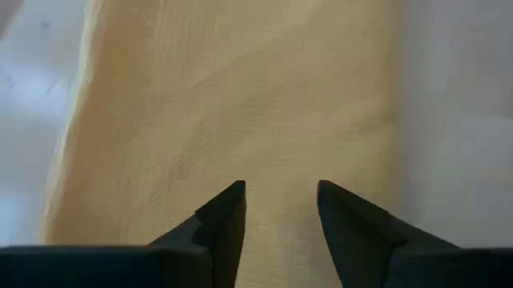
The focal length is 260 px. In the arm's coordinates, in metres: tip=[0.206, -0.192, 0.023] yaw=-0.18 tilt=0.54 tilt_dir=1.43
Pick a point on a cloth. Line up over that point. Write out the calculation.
Cloth: at (237, 89)
Going straight down, the gripper lands at: (279, 193)
Error right in the image ≈ -0.023 m
Error up in the image ≈ 0.061 m
Image right, in the arm's axes = (cos(yaw), sin(yaw)) = (cos(-0.18), sin(-0.18)) = (0.984, -0.179)
Image up, in the arm's axes = (-sin(yaw), cos(yaw)) = (0.179, 0.984)
Move = error right × image right + error up × image up = -0.023 × (0.984, -0.179) + 0.061 × (0.179, 0.984) = (-0.012, 0.064) m
Goal = tip + move = (0.206, -0.192) + (-0.012, 0.064) = (0.194, -0.128) m
Length of the move = √((-0.012)² + 0.064²) = 0.065 m
Lined up before the move (within 0.02 m)? 0.065 ≥ 0.02, so no
